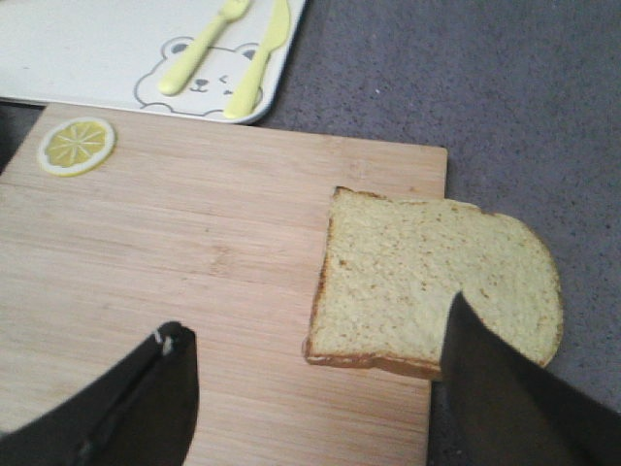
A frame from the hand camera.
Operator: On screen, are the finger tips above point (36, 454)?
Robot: Yep.
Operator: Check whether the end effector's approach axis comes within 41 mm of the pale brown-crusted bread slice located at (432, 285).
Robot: Nope
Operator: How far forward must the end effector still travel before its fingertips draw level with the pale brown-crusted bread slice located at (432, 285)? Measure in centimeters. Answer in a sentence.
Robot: Looking down the gripper's axis, the fingertips are behind the pale brown-crusted bread slice located at (432, 285) by 15.8 cm.
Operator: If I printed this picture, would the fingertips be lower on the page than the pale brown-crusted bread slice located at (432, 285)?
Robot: Yep.
